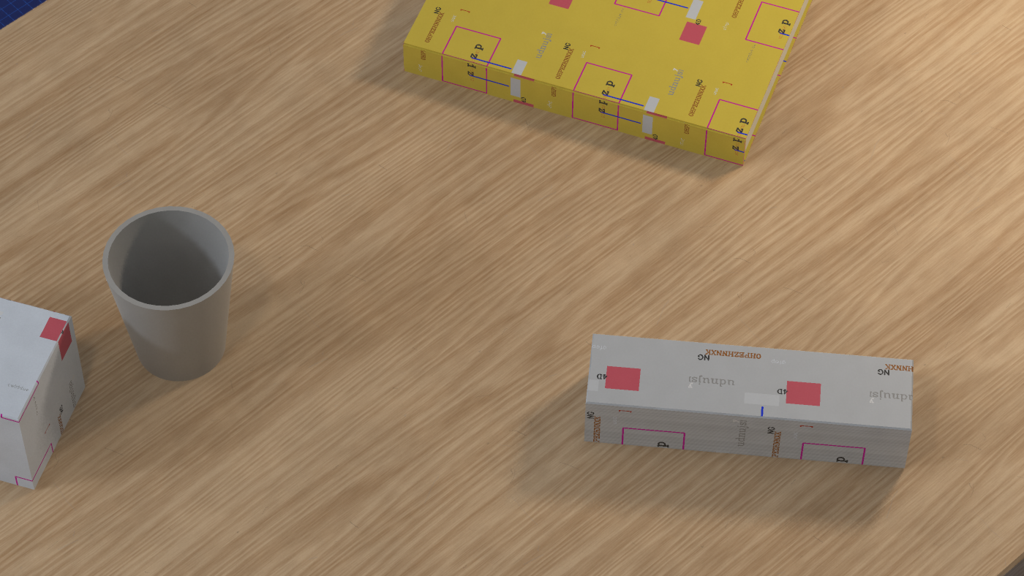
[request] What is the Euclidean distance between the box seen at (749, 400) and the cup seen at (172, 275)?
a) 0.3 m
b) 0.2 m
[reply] a)
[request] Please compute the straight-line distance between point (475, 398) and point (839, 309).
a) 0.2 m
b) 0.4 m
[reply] a)
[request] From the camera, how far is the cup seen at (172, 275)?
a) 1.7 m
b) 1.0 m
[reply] a)
